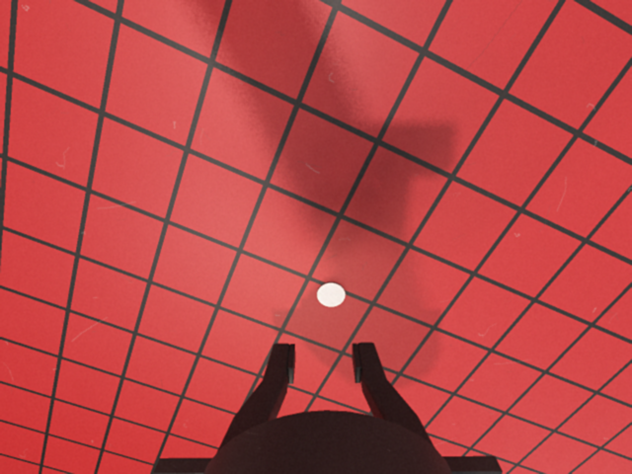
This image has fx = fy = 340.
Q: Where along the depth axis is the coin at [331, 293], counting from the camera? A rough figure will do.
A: 24 cm from the camera.
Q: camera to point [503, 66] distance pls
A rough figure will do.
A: Roughly 18 cm.
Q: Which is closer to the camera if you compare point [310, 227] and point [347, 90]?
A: Should be point [347, 90].
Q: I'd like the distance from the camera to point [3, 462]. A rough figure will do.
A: It's about 33 cm away.
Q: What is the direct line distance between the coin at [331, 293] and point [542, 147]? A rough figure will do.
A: About 16 cm apart.
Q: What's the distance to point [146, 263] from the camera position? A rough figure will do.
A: Maybe 23 cm.
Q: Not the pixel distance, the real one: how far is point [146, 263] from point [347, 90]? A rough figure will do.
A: Around 17 cm.
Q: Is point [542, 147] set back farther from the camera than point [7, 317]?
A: No.
